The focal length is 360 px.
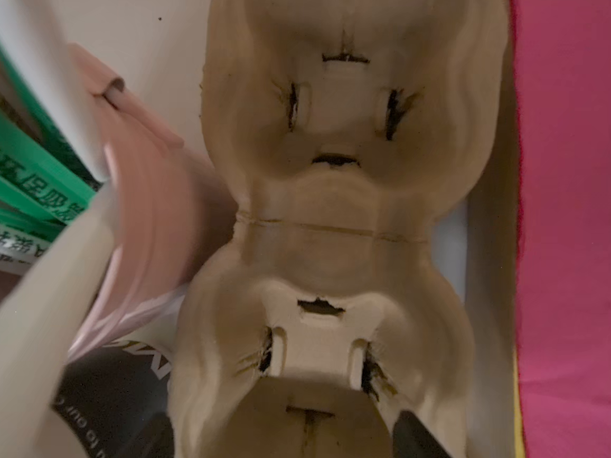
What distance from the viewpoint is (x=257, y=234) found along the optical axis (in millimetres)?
134

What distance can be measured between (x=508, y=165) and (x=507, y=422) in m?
0.089

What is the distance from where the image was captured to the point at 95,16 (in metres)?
0.205

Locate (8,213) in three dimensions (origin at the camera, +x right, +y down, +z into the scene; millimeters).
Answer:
(-93, -5, 105)

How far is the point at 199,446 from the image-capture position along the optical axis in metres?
0.129

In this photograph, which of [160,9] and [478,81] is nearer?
[478,81]

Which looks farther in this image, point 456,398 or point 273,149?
point 273,149

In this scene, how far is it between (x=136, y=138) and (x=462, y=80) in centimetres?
11.3

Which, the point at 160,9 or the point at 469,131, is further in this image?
the point at 160,9

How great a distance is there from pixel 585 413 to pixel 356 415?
0.276 ft

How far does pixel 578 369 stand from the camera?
0.440 ft

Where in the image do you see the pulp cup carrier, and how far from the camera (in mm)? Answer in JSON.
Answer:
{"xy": [339, 228], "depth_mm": 127}

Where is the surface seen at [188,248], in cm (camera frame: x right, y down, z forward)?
(-4.4, 0.7, 13.1)

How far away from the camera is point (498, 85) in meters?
0.127

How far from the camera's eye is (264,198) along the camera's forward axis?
0.134 m

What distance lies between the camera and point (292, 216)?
0.424 ft

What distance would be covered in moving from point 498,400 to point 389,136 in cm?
11.2

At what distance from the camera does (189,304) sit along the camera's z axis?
127 mm
